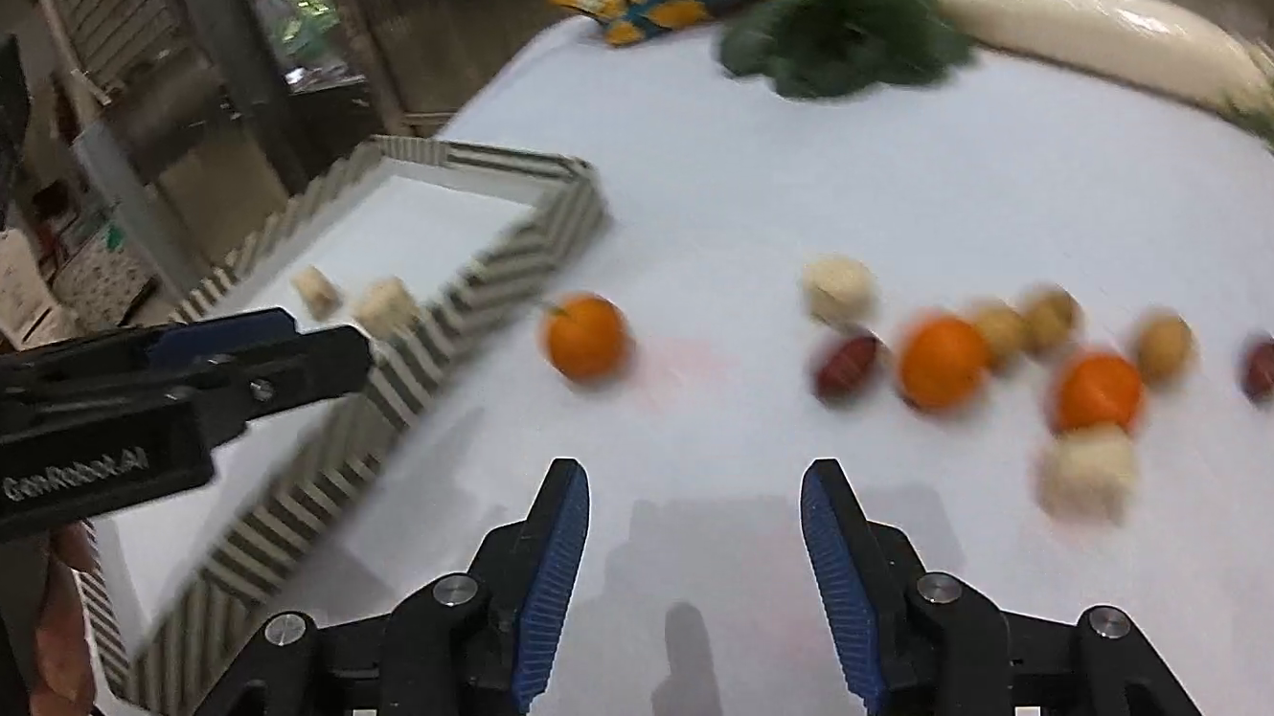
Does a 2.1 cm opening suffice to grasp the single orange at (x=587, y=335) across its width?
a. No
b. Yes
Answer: a.
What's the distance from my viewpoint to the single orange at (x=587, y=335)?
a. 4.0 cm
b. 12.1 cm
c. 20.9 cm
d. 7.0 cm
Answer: c.
